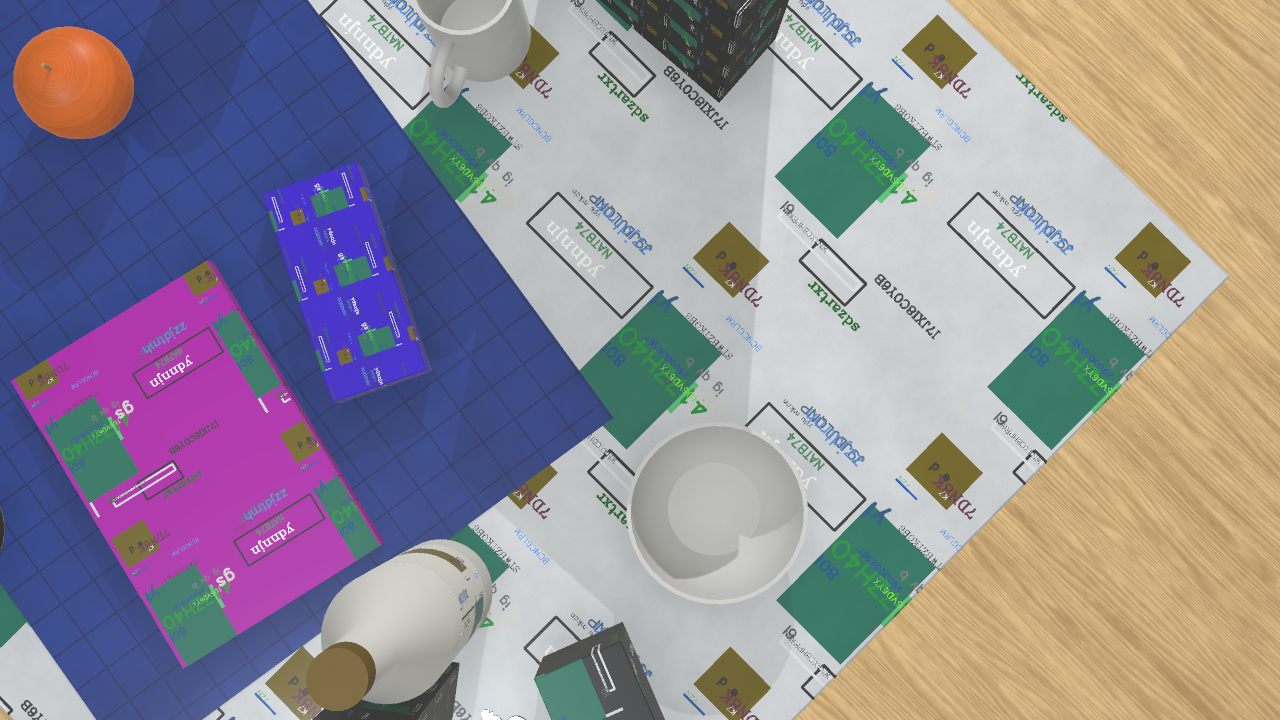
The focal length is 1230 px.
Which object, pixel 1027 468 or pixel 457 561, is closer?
pixel 457 561

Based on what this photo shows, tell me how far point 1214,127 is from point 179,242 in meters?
1.42

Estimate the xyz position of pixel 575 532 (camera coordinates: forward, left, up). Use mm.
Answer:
(892, 47, -126)

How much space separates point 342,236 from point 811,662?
45.6cm

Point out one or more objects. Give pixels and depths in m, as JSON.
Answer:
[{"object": "bowl", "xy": [717, 513], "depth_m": 0.888}, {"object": "box", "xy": [346, 283], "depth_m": 0.875}]

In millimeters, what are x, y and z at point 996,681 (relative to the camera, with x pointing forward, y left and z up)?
(1678, -488, -440)

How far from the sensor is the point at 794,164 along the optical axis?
905mm

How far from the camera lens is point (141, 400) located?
2.898ft

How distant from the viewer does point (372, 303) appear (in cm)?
87.4

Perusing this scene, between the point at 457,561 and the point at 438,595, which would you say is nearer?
the point at 438,595

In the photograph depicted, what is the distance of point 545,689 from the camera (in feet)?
2.65

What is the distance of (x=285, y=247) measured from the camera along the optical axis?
2.875ft

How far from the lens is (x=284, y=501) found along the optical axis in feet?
2.89

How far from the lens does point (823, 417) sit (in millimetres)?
895

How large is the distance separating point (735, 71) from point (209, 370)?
433mm

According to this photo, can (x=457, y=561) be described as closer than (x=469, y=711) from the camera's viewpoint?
Yes

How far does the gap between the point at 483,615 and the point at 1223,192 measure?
1327 millimetres

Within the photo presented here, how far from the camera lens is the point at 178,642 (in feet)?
2.87
